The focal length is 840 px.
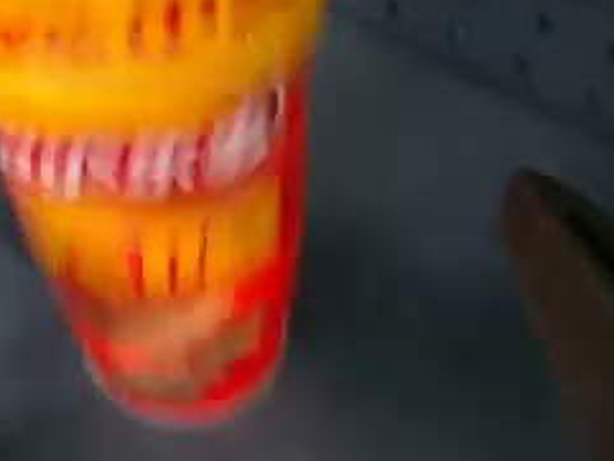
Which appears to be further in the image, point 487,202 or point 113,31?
point 487,202

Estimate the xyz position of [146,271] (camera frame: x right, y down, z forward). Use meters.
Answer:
(-0.028, 0.007, 0.145)

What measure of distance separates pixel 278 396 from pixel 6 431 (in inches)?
3.39

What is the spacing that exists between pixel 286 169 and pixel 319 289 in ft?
0.48

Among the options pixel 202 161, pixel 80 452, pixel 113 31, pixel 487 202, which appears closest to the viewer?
pixel 113 31

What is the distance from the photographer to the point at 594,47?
0.971 ft

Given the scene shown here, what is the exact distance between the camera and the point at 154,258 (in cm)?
13.9

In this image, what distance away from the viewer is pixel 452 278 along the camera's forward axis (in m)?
0.29

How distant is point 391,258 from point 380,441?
62mm

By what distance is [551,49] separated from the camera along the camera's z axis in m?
0.30

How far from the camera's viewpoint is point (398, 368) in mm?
275

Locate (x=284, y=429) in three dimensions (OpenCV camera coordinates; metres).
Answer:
(-0.008, 0.061, 0.261)

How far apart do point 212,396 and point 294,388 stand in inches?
1.70

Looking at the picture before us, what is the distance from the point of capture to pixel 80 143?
0.347 feet

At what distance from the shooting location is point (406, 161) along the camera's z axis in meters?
0.31

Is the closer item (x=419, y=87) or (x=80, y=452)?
(x=80, y=452)

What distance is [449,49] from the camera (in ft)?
1.07

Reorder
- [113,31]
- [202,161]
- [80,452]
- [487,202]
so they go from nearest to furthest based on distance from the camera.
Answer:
[113,31]
[202,161]
[80,452]
[487,202]

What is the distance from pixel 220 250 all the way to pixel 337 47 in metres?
0.20

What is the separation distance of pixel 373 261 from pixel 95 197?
179mm

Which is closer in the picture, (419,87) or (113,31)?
(113,31)

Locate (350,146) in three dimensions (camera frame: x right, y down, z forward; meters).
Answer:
(0.014, -0.030, 0.312)

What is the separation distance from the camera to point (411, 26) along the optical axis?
1.070 ft
